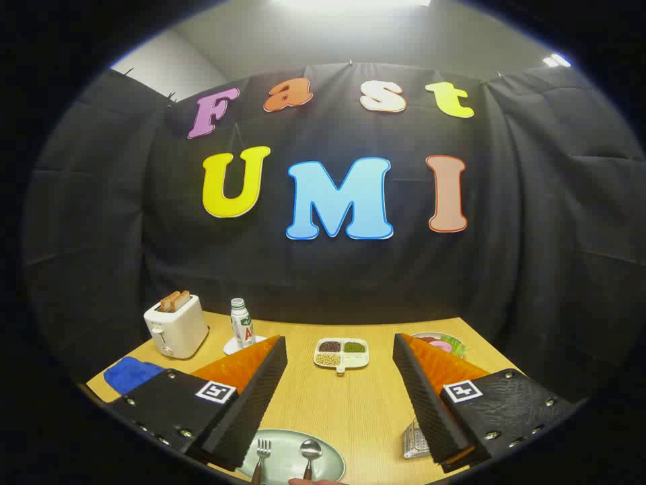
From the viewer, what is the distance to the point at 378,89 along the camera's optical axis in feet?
2.338

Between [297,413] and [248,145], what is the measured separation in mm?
1039

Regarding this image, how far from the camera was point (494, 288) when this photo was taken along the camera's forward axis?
65.7 cm

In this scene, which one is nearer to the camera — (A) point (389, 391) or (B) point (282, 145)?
(A) point (389, 391)

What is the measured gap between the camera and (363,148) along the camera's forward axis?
0.739m

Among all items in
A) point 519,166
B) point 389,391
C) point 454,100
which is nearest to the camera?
point 389,391

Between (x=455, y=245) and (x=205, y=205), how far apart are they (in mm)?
1030

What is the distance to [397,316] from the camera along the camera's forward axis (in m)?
0.749

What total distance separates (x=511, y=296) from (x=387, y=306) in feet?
1.748

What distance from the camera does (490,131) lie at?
2.016 ft

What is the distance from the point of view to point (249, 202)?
820 mm

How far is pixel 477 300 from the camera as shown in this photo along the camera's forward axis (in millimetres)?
696

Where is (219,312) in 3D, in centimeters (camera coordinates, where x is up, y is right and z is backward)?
(-35.2, -47.1, -86.8)

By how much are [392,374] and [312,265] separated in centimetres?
49.6

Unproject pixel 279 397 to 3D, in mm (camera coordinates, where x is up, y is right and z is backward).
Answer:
(-409, -114, -384)

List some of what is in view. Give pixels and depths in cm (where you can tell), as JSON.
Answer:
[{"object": "table", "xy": [352, 404], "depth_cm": 36.0}, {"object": "fork", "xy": [261, 455]}, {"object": "small divided dish", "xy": [342, 353], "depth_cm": 56.4}, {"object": "holder", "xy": [414, 441]}, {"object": "spoon", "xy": [310, 453]}]

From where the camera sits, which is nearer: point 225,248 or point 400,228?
point 400,228

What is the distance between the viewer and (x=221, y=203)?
0.844 meters
